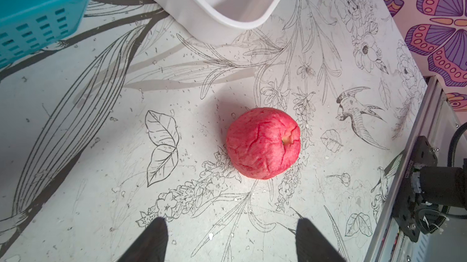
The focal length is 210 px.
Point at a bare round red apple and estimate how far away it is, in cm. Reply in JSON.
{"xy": [264, 133], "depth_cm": 18.3}
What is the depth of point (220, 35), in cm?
20.6
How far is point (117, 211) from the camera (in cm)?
17.5
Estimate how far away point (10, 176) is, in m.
0.149
